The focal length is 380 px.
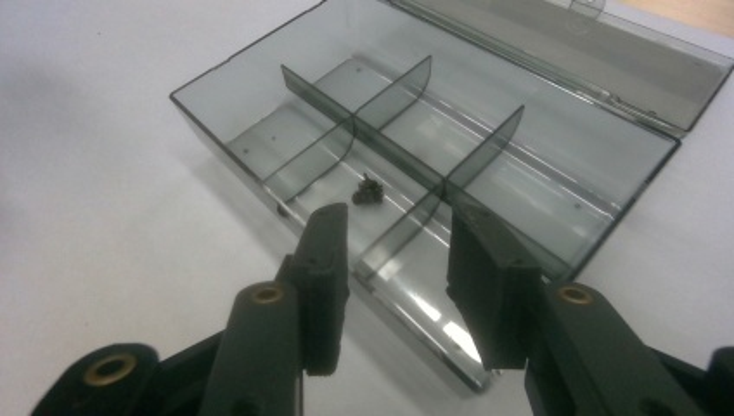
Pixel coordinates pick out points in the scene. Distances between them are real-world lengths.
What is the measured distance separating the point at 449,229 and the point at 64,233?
0.659ft

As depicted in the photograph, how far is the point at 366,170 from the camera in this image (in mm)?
200

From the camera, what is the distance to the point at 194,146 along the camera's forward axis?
0.22m

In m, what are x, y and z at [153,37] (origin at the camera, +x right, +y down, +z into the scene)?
(-0.164, -0.131, 0.287)

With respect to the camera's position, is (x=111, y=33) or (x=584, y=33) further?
(x=111, y=33)

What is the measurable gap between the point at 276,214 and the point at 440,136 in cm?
9.9

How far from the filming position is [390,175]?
196mm

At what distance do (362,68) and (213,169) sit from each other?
4.42 inches

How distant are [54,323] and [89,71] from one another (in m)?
0.19

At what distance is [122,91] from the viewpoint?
0.26m

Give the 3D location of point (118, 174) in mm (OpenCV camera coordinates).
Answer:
(-144, -20, 217)

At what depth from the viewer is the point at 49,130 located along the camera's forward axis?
24.1 cm

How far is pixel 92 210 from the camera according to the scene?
205mm

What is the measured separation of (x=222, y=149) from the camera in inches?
6.35

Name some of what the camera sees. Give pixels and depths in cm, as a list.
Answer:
- smoky divider box (260, 111): 22.4 cm

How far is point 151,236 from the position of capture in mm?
194

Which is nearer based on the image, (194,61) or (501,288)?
(501,288)

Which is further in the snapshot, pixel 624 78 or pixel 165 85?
pixel 165 85
